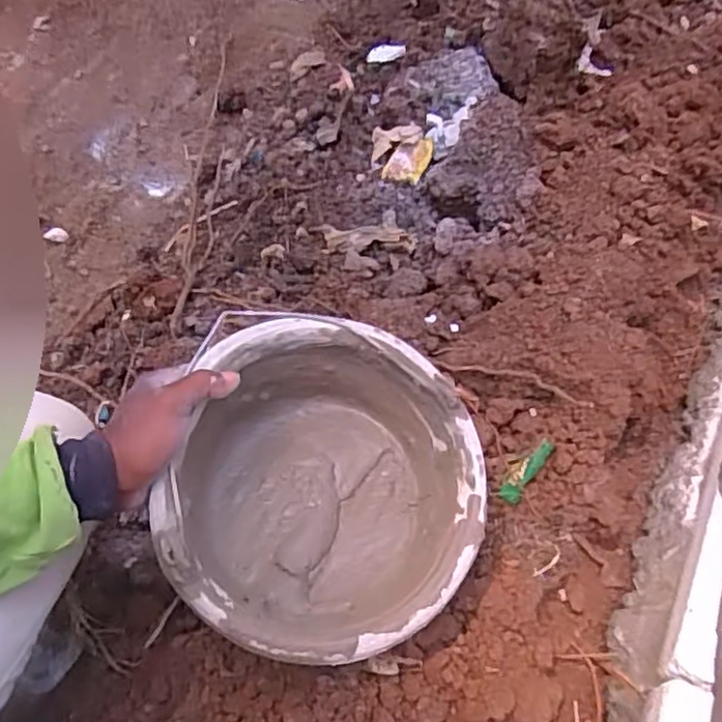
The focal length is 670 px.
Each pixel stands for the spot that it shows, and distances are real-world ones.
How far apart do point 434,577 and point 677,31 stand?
103.5 cm

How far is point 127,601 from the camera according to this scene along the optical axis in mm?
630

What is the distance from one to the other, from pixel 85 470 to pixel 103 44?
137.7cm

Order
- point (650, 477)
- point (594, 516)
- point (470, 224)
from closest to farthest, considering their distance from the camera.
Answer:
point (594, 516)
point (650, 477)
point (470, 224)

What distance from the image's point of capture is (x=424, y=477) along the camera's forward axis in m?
0.57

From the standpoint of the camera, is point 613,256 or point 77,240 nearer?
point 613,256

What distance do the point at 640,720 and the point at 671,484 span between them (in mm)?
257

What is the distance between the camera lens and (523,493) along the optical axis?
0.66m

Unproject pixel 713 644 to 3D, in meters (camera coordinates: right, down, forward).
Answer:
(0.305, 0.248, 0.583)

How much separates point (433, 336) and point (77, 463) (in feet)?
1.51

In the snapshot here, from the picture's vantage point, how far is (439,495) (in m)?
0.55

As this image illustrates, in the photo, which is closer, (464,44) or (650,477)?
(650,477)

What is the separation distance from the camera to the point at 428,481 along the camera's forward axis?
568 mm

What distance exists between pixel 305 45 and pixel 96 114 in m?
0.46

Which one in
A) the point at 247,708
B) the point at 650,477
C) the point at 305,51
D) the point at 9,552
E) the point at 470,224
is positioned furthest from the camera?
the point at 305,51

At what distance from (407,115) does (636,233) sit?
1.352ft

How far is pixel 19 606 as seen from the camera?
1.496 ft

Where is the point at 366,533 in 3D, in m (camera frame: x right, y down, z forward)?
(0.004, 0.146, 0.554)

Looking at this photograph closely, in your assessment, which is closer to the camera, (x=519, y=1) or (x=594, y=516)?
(x=594, y=516)

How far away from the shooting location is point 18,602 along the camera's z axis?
456mm

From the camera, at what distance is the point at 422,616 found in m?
0.48

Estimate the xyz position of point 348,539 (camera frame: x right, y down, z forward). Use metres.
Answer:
(-0.011, 0.150, 0.553)

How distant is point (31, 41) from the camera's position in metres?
1.54
